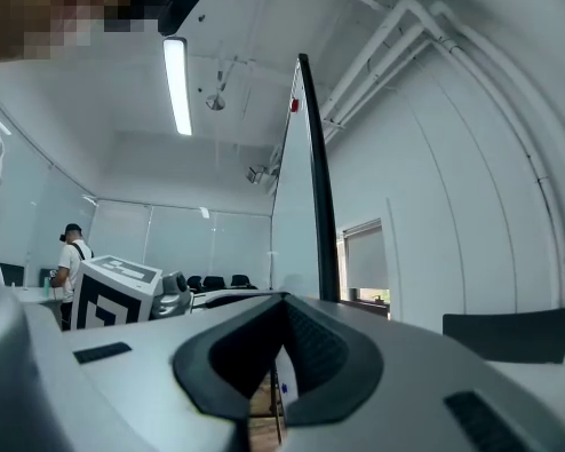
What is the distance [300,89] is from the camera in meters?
0.241

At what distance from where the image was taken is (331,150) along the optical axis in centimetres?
210.5

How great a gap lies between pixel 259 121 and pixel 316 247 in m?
3.049

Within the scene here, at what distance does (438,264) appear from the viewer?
0.857m

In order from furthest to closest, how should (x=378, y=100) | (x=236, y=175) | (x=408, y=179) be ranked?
1. (x=236, y=175)
2. (x=378, y=100)
3. (x=408, y=179)

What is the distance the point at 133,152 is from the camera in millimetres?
2638

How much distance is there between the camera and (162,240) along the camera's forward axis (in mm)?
2681

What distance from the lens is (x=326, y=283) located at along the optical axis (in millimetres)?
153

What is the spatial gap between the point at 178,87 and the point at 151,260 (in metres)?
2.673

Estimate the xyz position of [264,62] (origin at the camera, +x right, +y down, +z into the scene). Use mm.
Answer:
(-210, -1967, 1570)

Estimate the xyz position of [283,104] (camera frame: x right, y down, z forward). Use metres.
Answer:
(0.013, -1.854, 2.287)

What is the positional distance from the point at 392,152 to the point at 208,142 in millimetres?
3366

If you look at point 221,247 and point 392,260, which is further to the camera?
point 221,247

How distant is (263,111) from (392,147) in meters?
2.080

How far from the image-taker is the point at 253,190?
342.3cm

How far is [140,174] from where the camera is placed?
2.675m

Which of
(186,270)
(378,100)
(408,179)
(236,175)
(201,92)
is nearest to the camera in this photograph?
(408,179)

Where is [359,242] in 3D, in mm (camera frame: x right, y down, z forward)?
(746, 160, 1592)

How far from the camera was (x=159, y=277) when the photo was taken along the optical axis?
0.135m

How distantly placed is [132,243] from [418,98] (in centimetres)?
420.8

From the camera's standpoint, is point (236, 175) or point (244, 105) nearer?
point (244, 105)

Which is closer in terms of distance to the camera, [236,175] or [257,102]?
[257,102]

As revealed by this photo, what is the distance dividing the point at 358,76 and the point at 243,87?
1.621m
